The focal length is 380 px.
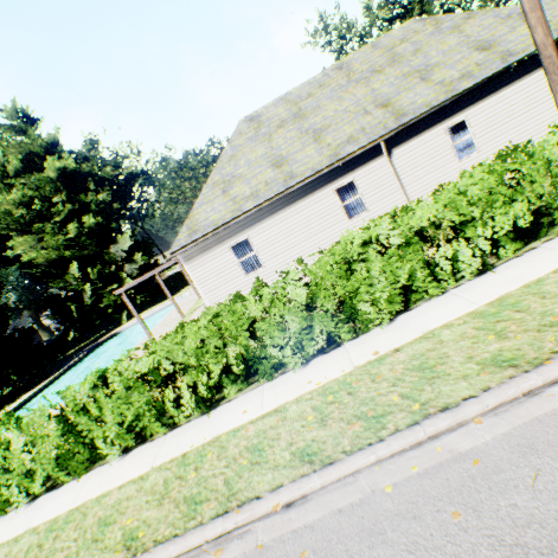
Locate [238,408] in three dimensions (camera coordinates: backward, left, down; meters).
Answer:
(-7.10, 0.76, 2.44)

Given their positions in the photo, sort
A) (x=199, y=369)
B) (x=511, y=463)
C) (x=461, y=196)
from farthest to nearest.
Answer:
(x=199, y=369) > (x=461, y=196) > (x=511, y=463)

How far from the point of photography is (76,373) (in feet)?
99.9

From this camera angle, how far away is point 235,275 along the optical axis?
16.6 m

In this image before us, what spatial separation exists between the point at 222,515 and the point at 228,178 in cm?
1516

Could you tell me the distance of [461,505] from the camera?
10.8 ft

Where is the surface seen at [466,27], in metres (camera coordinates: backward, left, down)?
(-17.15, -8.35, -11.18)

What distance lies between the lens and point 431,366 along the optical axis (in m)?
5.20

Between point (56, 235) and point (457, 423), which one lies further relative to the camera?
point (56, 235)

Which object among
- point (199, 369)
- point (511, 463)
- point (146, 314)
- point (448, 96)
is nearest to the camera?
point (511, 463)

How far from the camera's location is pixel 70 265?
40333 mm

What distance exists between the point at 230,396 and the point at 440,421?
15.3 ft

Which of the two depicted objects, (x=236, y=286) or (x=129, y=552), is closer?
(x=129, y=552)

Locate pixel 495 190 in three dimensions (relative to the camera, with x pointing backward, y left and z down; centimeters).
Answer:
(-682, -388, -158)

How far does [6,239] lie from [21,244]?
24.0 m

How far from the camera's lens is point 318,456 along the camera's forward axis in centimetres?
466

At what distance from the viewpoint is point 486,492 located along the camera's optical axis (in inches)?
129

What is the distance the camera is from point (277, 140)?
58.4 ft

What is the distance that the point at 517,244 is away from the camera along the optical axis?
711 centimetres

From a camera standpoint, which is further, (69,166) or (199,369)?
(69,166)

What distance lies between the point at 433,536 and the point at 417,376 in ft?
7.41

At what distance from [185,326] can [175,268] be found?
61.2 meters

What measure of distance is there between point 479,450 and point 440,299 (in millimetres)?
3722
